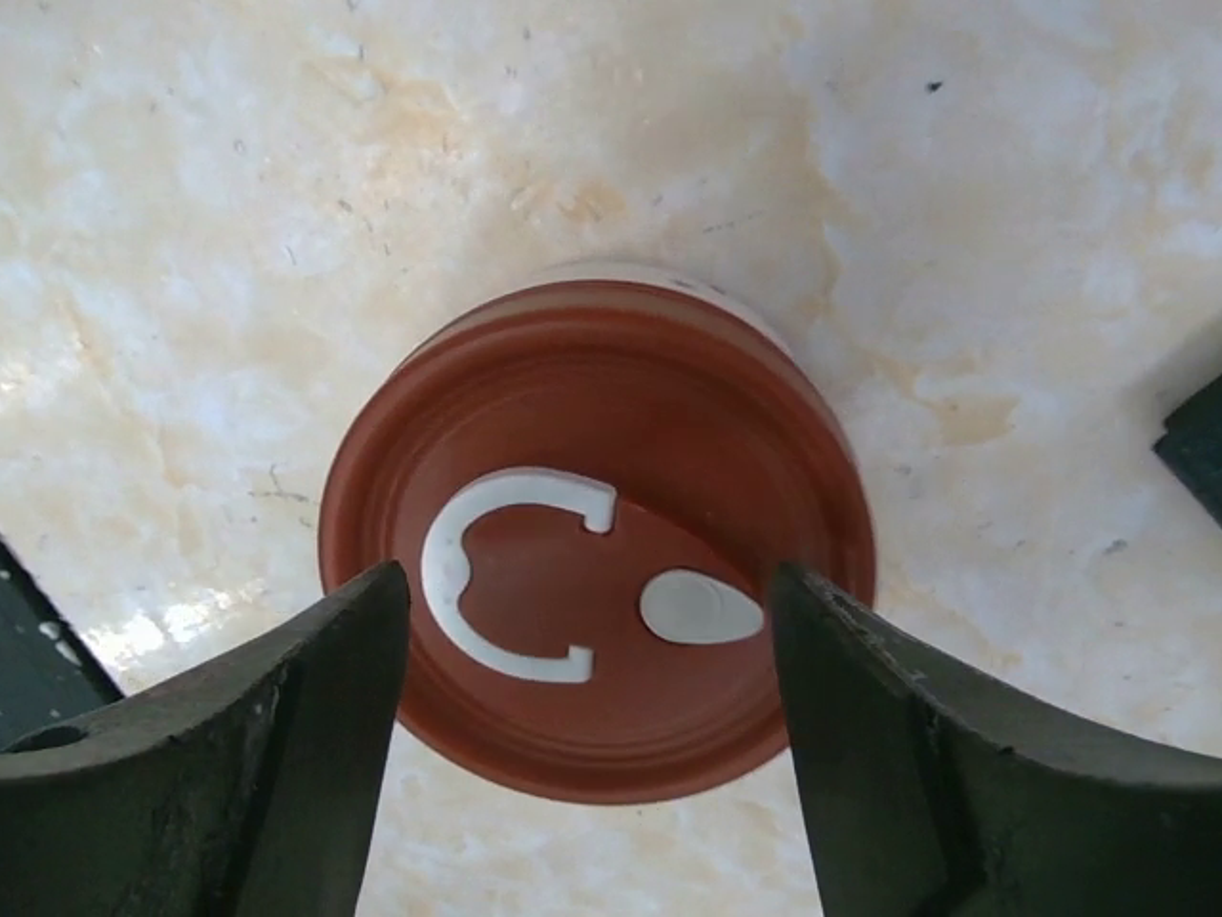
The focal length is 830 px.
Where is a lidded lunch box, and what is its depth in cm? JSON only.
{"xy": [604, 423], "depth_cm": 15.7}
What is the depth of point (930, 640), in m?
0.242
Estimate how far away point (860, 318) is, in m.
0.208
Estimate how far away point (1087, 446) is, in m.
0.217
